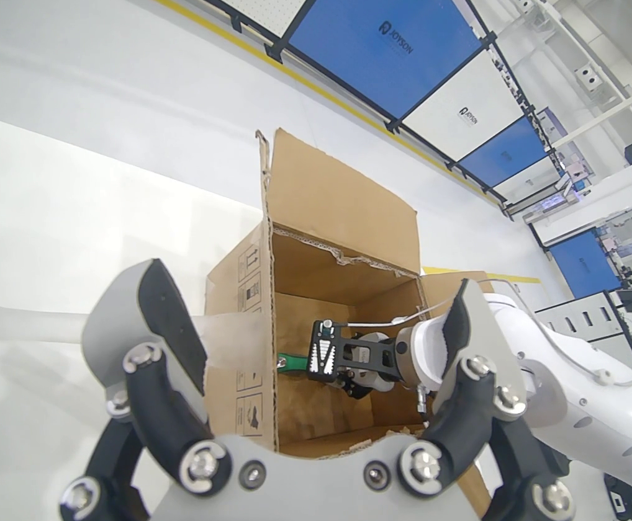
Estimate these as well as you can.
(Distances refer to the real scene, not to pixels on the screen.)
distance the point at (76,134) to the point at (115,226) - 1.0 metres.
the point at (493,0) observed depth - 4.3 metres.
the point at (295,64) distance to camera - 2.3 metres.
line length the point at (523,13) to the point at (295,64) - 4.9 metres.
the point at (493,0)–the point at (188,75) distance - 5.4 metres.
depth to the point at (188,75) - 1.5 metres.
